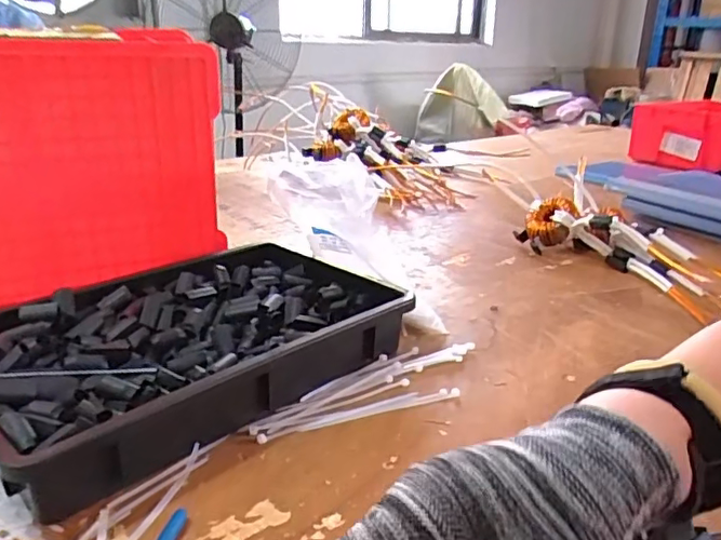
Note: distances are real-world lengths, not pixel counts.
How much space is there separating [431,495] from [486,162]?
3.890 feet

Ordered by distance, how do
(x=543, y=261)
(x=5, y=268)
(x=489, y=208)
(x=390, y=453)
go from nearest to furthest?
(x=390, y=453)
(x=5, y=268)
(x=543, y=261)
(x=489, y=208)

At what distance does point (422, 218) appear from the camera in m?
1.055

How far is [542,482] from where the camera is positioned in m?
0.198

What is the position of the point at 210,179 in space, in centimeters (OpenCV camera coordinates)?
(-17.5, -10.6, 70.9)

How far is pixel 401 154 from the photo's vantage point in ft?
4.063

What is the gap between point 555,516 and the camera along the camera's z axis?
7.55 inches

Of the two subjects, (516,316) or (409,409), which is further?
(516,316)

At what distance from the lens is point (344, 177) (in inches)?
27.32

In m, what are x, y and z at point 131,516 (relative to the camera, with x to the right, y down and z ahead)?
(-0.152, 0.164, 0.404)

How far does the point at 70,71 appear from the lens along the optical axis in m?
0.598

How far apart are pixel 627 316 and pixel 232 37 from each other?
214.1 centimetres

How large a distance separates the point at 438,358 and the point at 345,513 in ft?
0.716

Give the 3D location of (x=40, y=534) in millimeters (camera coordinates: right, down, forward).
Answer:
(-202, 167, 387)

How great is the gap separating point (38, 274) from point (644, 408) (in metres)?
0.622

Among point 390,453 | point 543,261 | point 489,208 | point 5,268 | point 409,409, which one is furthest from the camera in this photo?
point 489,208

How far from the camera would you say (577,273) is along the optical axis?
0.816 meters

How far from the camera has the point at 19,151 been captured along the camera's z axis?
1.989 feet

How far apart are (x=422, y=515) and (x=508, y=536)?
0.028 meters

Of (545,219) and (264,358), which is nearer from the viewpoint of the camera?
(264,358)

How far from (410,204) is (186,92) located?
54.1cm

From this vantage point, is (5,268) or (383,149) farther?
(383,149)

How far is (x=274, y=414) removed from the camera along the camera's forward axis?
501 millimetres
